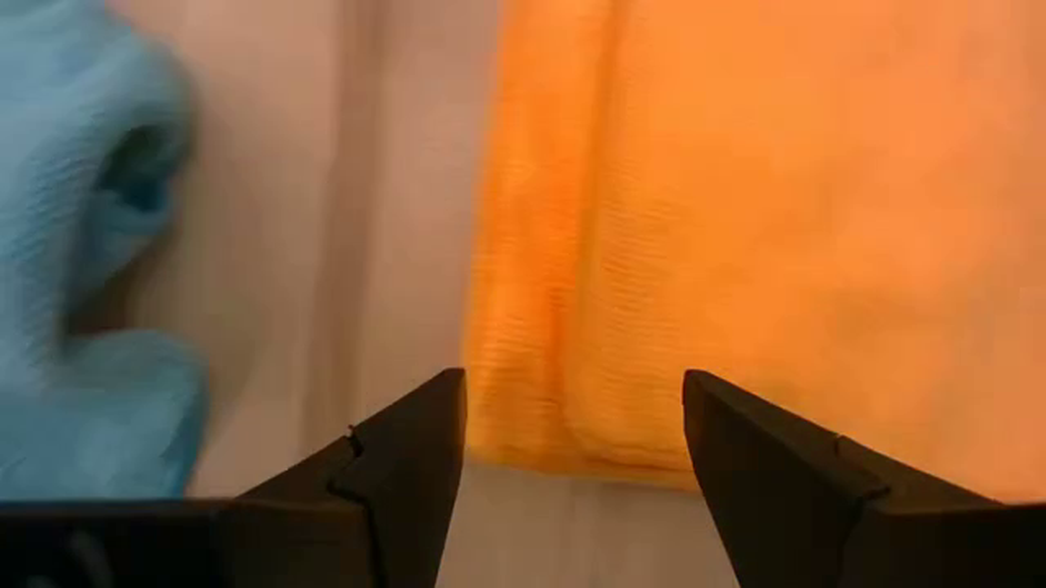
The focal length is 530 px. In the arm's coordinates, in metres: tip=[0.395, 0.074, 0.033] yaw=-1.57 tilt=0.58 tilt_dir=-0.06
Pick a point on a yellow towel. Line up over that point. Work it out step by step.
Yellow towel: at (764, 203)
Going straight down, the gripper lands at: (566, 395)
Gap right in the image ≈ 0.054 m
Gap up in the image ≈ 0.051 m
Image right, in the arm's axes = (cos(yaw), sin(yaw)) = (cos(-1.57), sin(-1.57)) = (0.001, -1.000)
Image up, in the arm's axes = (-sin(yaw), cos(yaw)) = (1.000, 0.001)
Move = gap right × image right + gap up × image up = 0.054 × (0.001, -1.000) + 0.051 × (1.000, 0.001) = (0.051, -0.054) m
Target = tip + move = (0.395, 0.074) + (0.051, -0.054) = (0.446, 0.020) m
Length of the move = √(0.051² + (-0.054)²) = 0.074 m
Lined up already (within 0.02 m)? 0.074 ≥ 0.02, so no
